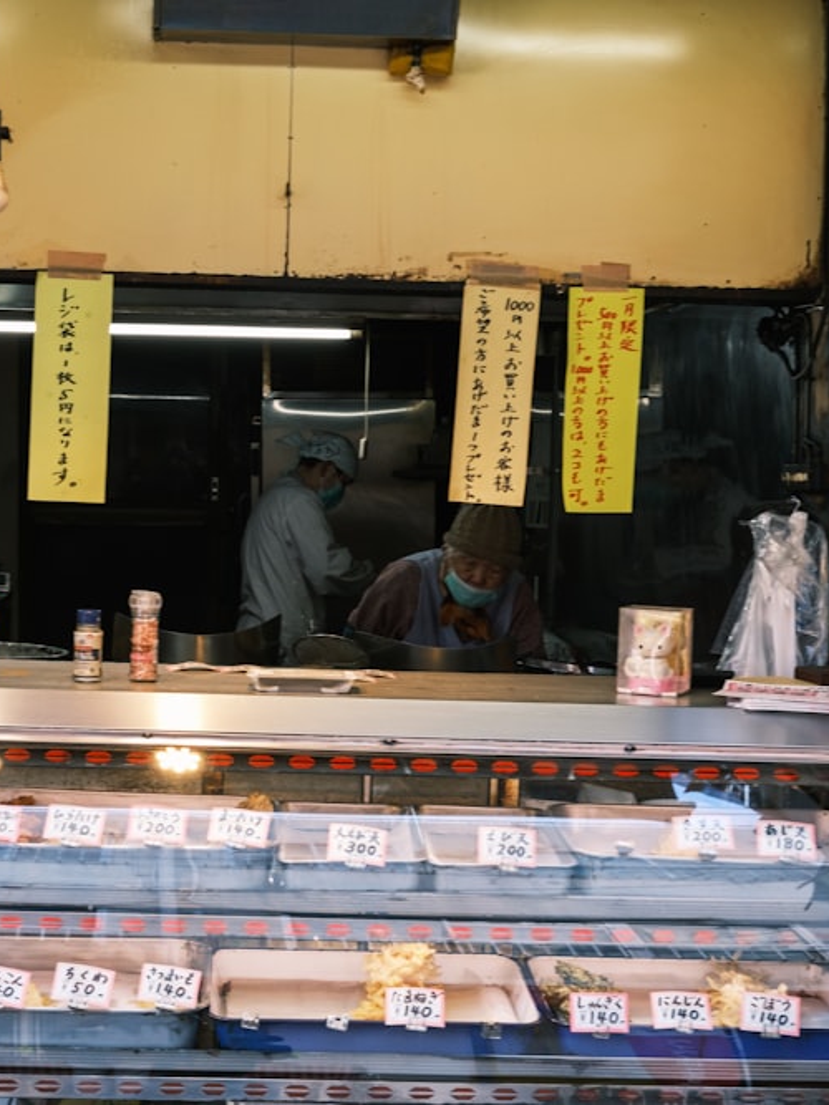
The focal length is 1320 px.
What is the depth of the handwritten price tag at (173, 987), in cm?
307.4
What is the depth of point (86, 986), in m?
3.086
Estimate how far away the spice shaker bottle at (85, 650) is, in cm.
341.8
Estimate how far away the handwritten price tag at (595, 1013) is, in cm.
308.4
